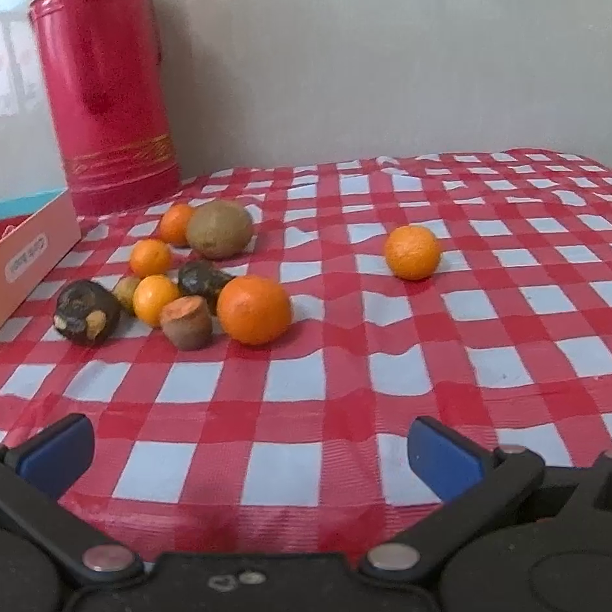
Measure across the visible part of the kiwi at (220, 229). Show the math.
Actual size ≈ 4.8 cm
Edge pixels: (194, 212), (245, 246)
Size in pixels = √((245 − 194)² + (246 − 212)²) = 61 px
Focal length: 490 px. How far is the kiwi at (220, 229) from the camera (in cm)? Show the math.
Depth = focal length × actual size / size in pixels = 490 × 4.8 / 61 = 38.6 cm
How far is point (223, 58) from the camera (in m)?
0.586
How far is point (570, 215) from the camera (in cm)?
36.7
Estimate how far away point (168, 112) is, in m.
0.627
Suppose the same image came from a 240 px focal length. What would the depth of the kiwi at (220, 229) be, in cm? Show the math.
Depth = focal length × actual size / size in pixels = 240 × 4.8 / 61 = 18.9 cm
